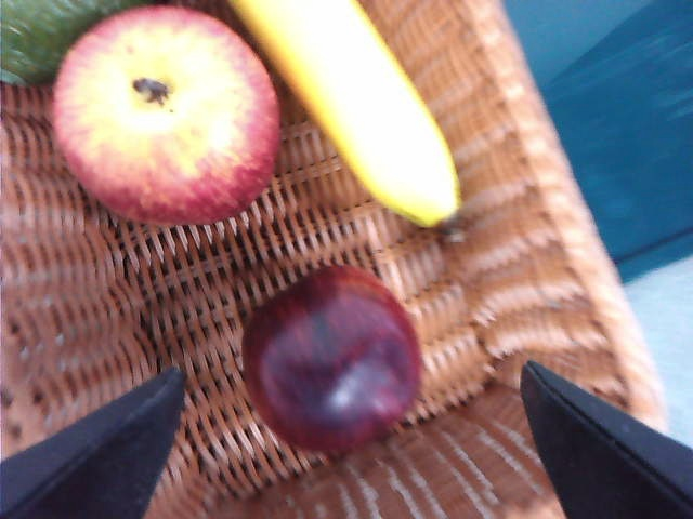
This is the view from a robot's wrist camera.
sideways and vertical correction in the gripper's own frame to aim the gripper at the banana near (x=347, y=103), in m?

0.004 meters left / 0.062 meters up

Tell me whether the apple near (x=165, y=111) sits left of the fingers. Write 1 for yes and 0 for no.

1

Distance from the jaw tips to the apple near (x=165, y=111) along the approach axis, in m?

about 0.043 meters

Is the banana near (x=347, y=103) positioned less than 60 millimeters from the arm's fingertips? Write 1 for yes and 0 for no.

0

